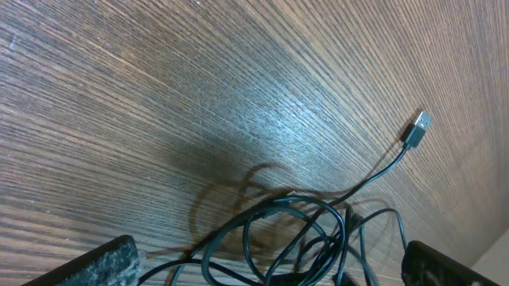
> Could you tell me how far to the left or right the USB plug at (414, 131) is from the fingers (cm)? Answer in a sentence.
My estimate is 11.8 cm to the right.
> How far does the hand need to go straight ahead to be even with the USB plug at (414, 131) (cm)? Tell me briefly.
About 14.4 cm along the axis.
